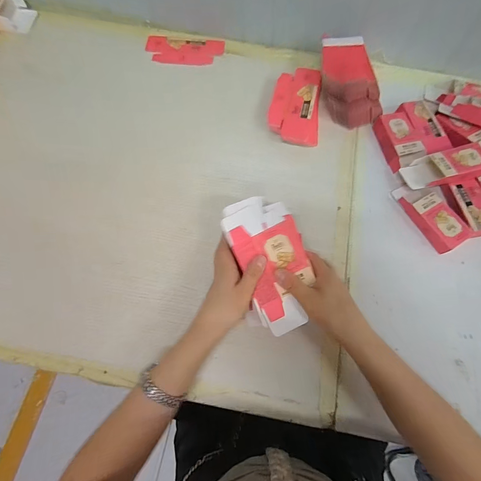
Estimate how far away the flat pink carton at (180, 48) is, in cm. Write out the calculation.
Edges: (144, 47), (223, 54)
True size ≈ 16.9 cm
Size in the image = √((223 - 144)² + (54 - 47)²) = 79 px
Focal length ≈ 280 px
Depth = focal length · true size / size in the image = 280 · 16.9 / 79 = 59.9 cm
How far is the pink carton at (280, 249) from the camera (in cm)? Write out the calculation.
Edges: (247, 198), (300, 326)
True size ≈ 18.1 cm
Size in the image = √((300 - 247)² + (326 - 198)²) = 139 px
Depth = focal length · true size / size in the image = 280 · 18.1 / 139 = 36.5 cm
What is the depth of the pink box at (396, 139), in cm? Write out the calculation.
Edges: (382, 114), (411, 162)
True size ≈ 10.3 cm
Size in the image = √((411 - 382)² + (162 - 114)²) = 56 px
Depth = focal length · true size / size in the image = 280 · 10.3 / 56 = 51.5 cm
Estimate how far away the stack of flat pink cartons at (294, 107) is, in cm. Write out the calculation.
Edges: (298, 68), (295, 145)
True size ≈ 14.5 cm
Size in the image = √((298 - 295)² + (145 - 68)²) = 77 px
Depth = focal length · true size / size in the image = 280 · 14.5 / 77 = 52.7 cm
